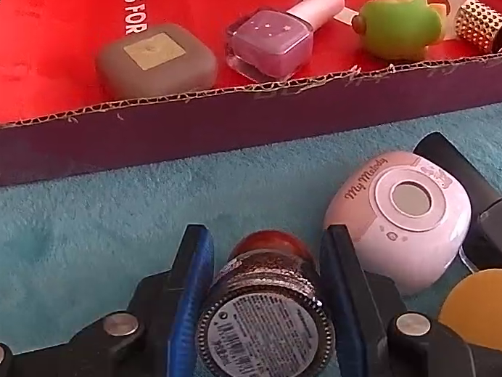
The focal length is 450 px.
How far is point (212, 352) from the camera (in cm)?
8.9
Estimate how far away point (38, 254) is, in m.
0.14
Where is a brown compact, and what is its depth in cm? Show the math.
Location: (165, 59)
Edges: (98, 72), (212, 51)
Span in the image = √((212 − 98)² + (72 − 51)²) = 116 px
Actual span ≈ 5.3 cm
Distance from the camera = focal length × actual span ÷ span in the image = 450 × 5.3 ÷ 116 = 20.6 cm
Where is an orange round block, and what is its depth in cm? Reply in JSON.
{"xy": [495, 308], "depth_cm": 11.1}
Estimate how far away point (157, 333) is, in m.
0.08
